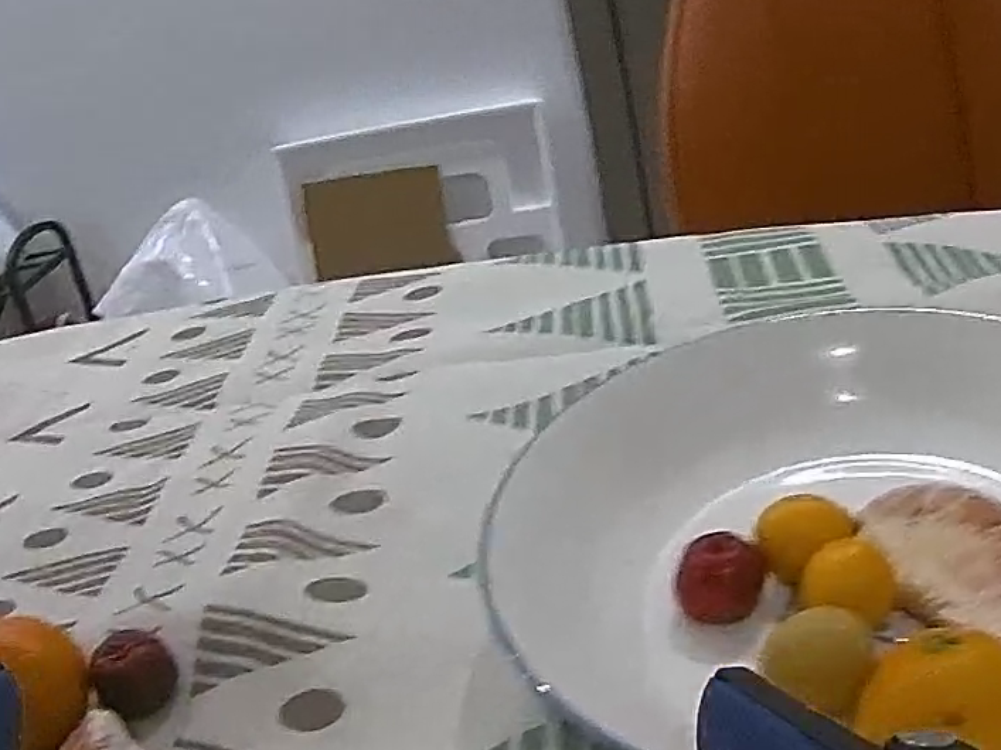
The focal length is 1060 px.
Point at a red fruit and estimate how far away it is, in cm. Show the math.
Position in the image: (721, 573)
Opposite edges: (707, 623), (733, 533)
Apparent size = √((733 − 707)² + (623 − 533)²) = 94 px
True size ≈ 2.4 cm
Depth = focal length × true size ÷ apparent size = 1060 × 2.4 ÷ 94 = 27.1 cm
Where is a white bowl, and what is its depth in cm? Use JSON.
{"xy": [847, 408], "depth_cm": 30.7}
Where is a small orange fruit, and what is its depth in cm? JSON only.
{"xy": [964, 682], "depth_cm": 18.1}
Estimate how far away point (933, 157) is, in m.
0.655
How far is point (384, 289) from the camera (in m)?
0.546
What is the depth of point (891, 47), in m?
0.640
